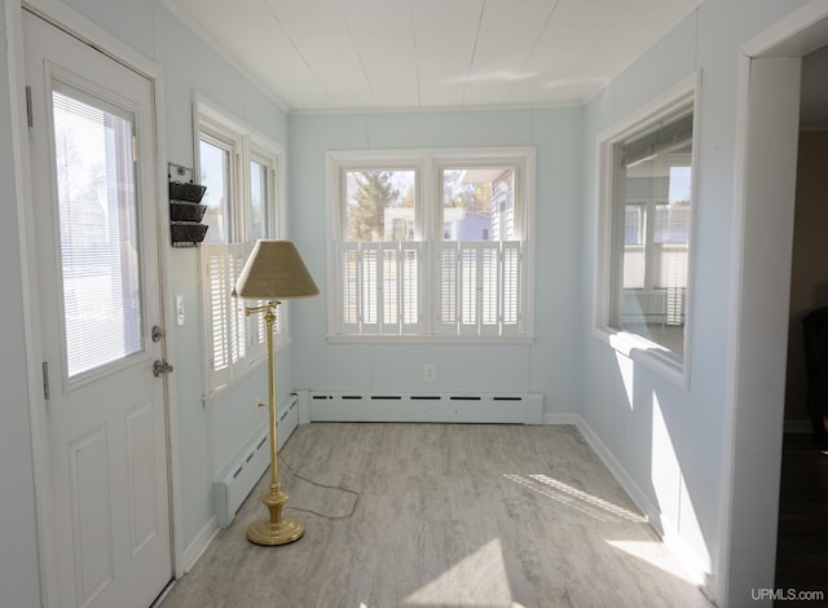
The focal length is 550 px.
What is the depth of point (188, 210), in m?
2.44
